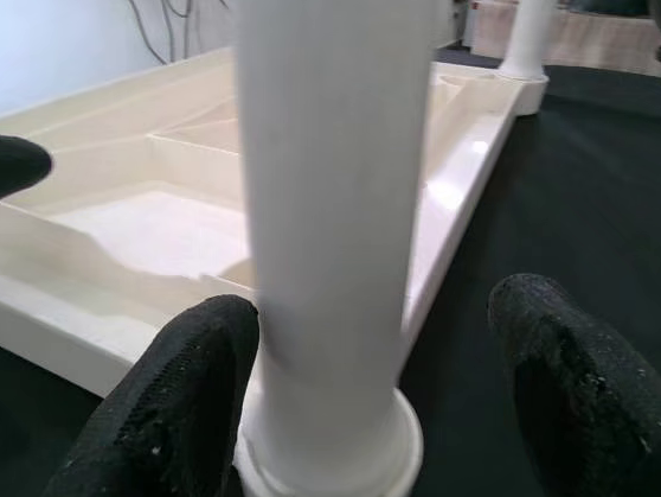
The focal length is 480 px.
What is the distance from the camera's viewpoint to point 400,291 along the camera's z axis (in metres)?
0.10

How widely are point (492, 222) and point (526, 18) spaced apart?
29.0cm

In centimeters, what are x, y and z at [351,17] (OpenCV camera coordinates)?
(0.3, -3.4, 7.0)

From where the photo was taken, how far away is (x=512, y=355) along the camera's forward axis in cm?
8.8

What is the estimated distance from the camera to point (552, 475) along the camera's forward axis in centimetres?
7.4

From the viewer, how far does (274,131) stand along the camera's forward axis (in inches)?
3.18

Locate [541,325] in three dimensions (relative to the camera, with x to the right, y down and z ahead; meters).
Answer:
(0.035, 0.013, 0.078)

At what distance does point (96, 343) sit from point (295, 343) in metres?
0.10

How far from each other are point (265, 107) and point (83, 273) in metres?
0.15

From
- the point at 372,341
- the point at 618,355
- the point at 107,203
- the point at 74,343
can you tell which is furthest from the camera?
the point at 107,203

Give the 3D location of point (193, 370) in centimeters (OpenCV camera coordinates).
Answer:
(-2.0, 1.8, 6.9)

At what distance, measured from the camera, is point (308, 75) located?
0.07m

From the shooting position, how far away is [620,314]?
0.771 ft

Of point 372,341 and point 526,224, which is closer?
point 372,341

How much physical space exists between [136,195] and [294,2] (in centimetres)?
25.4

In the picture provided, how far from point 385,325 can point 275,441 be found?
0.04 meters

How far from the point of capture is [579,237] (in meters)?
0.29

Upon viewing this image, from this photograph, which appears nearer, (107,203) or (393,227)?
(393,227)

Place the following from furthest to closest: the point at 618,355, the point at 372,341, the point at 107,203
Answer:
the point at 107,203, the point at 372,341, the point at 618,355

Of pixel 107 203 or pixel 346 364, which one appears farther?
pixel 107 203

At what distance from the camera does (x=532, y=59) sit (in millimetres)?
489

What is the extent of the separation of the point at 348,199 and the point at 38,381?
0.15 meters

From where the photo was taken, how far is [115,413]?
0.06 metres
